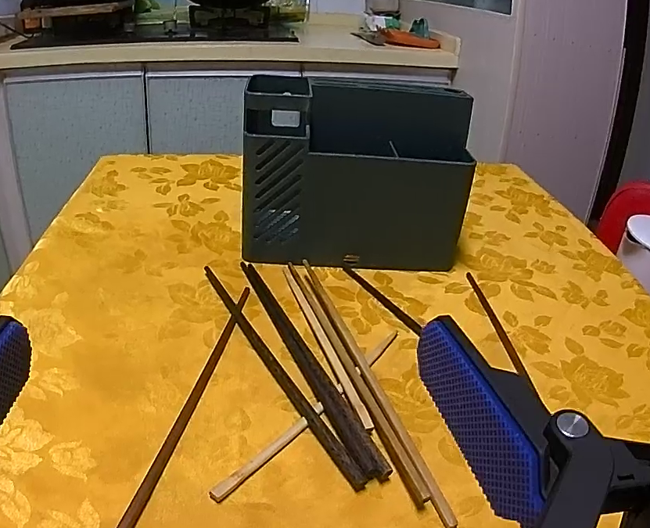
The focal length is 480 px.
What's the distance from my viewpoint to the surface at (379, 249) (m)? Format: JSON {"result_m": 0.454}
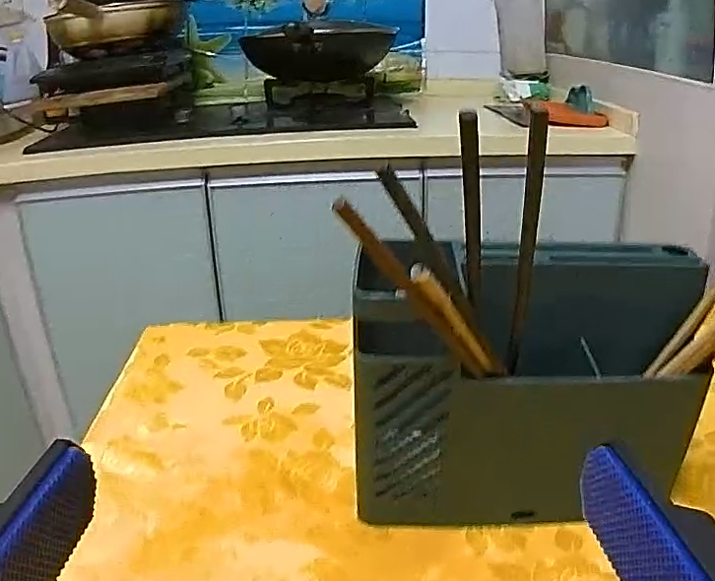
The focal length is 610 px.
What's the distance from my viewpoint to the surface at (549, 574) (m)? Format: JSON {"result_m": 0.319}
